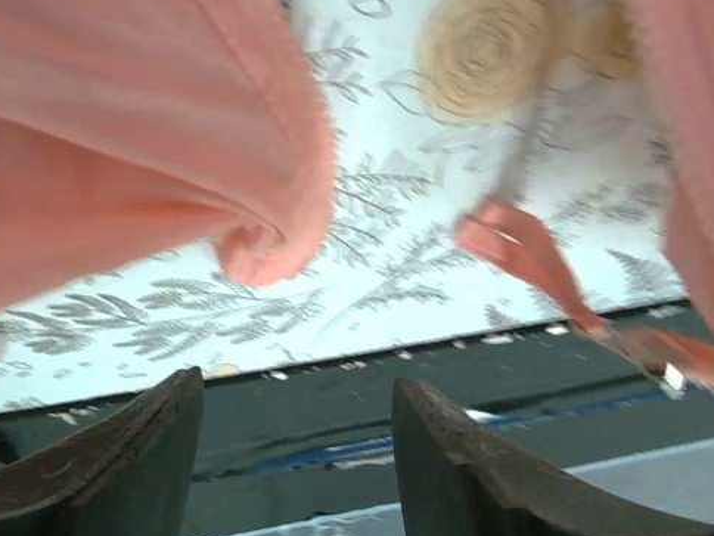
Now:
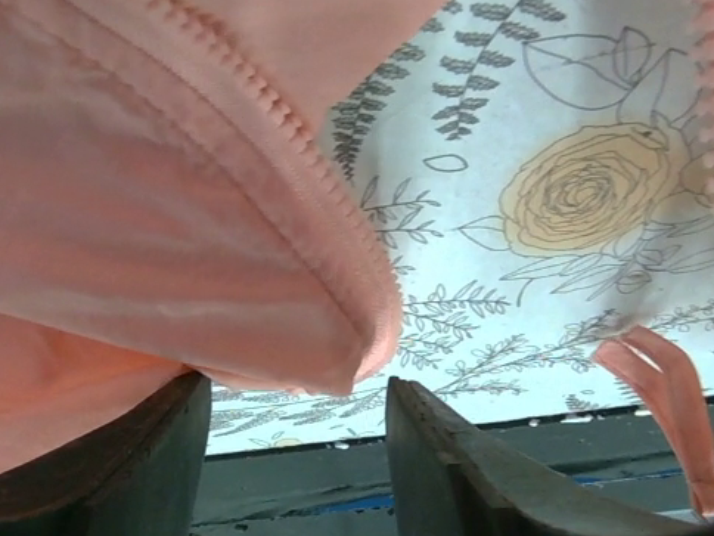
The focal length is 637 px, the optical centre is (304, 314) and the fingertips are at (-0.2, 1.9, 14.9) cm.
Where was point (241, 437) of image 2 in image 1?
[178, 363]
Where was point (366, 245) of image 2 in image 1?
[306, 90]
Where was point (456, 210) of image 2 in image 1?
[380, 62]
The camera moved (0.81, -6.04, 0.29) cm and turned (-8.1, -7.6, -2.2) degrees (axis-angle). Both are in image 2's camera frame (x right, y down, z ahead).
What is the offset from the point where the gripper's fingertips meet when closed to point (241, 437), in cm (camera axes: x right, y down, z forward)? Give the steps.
In image 1: (178, 363)
Lens distortion: small
Without the rotation = (178, 363) rotated by (8.1, 7.6, 2.2) degrees = (264, 269)
Disparity in y = 269 - 437 = -168 px
Pixels from centre = 269 - 314 = -45 px
Depth = (focal length * move down - pixels from centre * move ahead) / disparity = (637 * (-6.04) - (-45) * 0.29) / (-168) = (-3847.48 - (-13.05)) / (-168) = -3834.43 / (-168) = 22.8 cm
Right of the camera = (x - centre x) * depth / focal length = (241 - 304) * 22.8 / 637 = -2.3 cm
Down from the camera = (y - centre y) * depth / focal length = (437 - 314) * 22.8 / 637 = 4.4 cm
From the fingertips = (right, down, depth) - fingertips = (-2.3, 4.4, 22.8) - (-0.2, 1.9, 14.9) = (-2.1, 2.5, 7.9) cm
Would the fingertips close on that exact spot? no
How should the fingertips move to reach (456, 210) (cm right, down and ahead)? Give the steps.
In image 1: (380, 62)
Lens distortion: small
Without the rotation = (380, 62) rotated by (8.1, 7.6, 2.2) degrees = (489, -53)
Disparity in y = -53 - 210 = -263 px
Pixels from centre = -53 - 314 = -367 px
Depth = (focal length * move down - pixels from centre * move ahead) / disparity = (637 * (-6.04) - (-367) * 0.29) / (-263) = (-3847.48 - (-106.43)) / (-263) = -3741.05 / (-263) = 14.2 cm
Right of the camera = (x - centre x) * depth / focal length = (456 - 304) * 14.2 / 637 = 3.4 cm
Down from the camera = (y - centre y) * depth / focal length = (210 - 314) * 14.2 / 637 = -2.3 cm
From the fingertips = (right, down, depth) - fingertips = (3.4, -2.3, 14.2) - (-0.2, 1.9, 14.9) = (3.6, -4.2, -0.7) cm
Would the fingertips close on that exact spot? no
